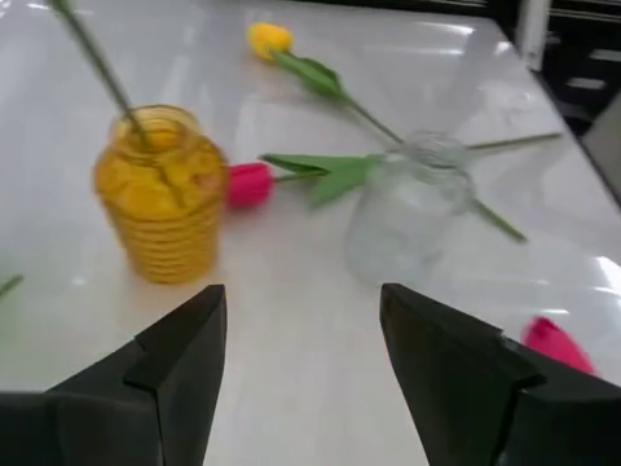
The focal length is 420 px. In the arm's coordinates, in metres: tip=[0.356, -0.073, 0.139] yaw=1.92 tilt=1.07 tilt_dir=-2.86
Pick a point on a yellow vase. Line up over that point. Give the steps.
Yellow vase: at (161, 194)
Spot straight below the gripper: (252, 455)
Gap right in the image: about -0.056 m
Gap up in the image: about 0.100 m
Image right, in the arm's axes = (cos(yaw), sin(yaw)) = (cos(1.92), sin(1.92)) = (-0.342, 0.940)
Image up, in the arm's axes = (-sin(yaw), cos(yaw)) = (-0.940, -0.342)
Move = gap right * image right + gap up * image up = -0.056 * (-0.342, 0.940) + 0.100 * (-0.940, -0.342) = (-0.075, -0.087) m
Goal = tip + move = (0.356, -0.073) + (-0.075, -0.087) = (0.281, -0.160) m
Length of the move = sqrt((-0.075)^2 + (-0.087)^2) = 0.115 m
Already lined up (within 0.02 m)? 0.115 >= 0.02, so no
